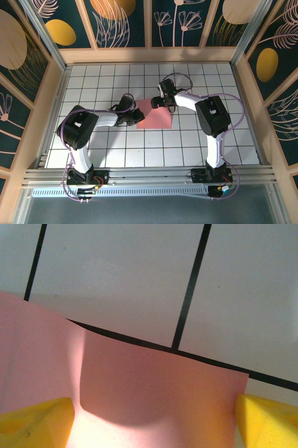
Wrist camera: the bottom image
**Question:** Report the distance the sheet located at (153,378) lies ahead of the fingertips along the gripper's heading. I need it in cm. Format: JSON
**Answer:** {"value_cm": 1.4}

